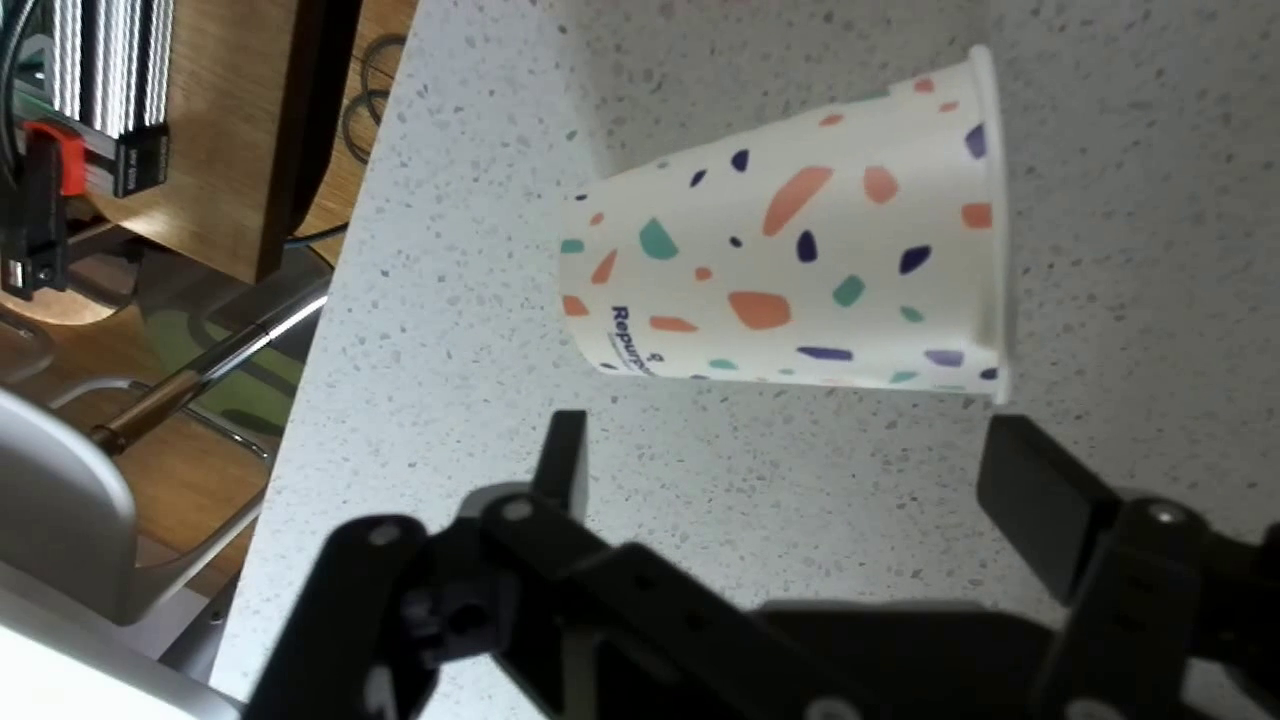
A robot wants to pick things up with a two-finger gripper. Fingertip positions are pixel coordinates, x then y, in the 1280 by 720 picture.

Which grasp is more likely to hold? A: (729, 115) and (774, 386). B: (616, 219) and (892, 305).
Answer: A

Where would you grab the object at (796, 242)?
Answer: [[728, 96], [775, 398]]

